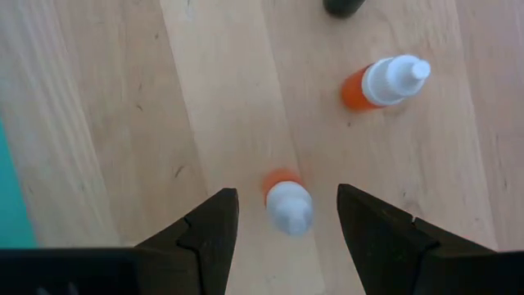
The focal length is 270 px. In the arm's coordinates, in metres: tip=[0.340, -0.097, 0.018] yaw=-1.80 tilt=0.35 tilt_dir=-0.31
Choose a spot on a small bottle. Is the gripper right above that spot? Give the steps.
Small bottle: at (390, 80)
Going straight down, the gripper lands at: (289, 193)
Gap right in the picture ~ 0.031 m
Gap up in the picture ~ 0.041 m
Picture right, in the arm's axes = (cos(yaw), sin(yaw)) = (cos(-1.80), sin(-1.80)) = (-0.227, -0.974)
Picture up, in the arm's axes = (-sin(yaw), cos(yaw)) = (0.974, -0.227)
Move = gap right * picture right + gap up * picture up = 0.031 * (-0.227, -0.974) + 0.041 * (0.974, -0.227) = (0.033, -0.040) m
Goal = tip + move = (0.340, -0.097) + (0.033, -0.040) = (0.373, -0.137) m
Length of the move = sqrt(0.033**2 + (-0.040)**2) = 0.052 m
Lined up (within 0.02 m)? 0.052 >= 0.02, so no
